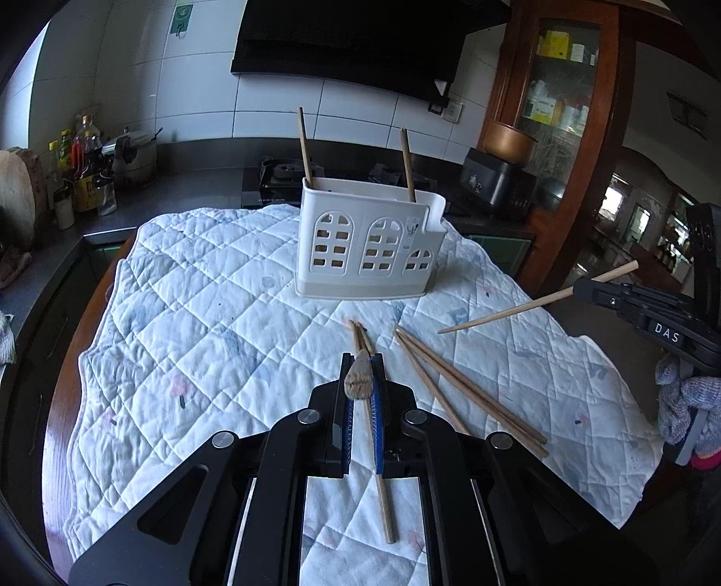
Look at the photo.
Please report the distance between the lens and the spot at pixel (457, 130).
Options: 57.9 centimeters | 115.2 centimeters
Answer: 115.2 centimeters
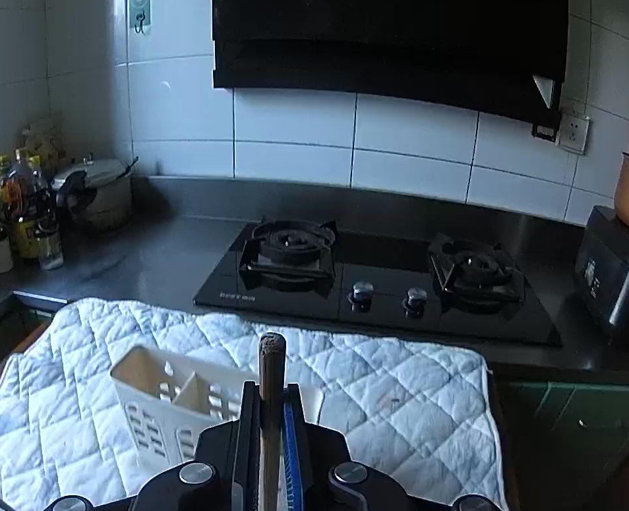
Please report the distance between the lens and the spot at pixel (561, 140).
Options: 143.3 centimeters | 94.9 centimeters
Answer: 94.9 centimeters
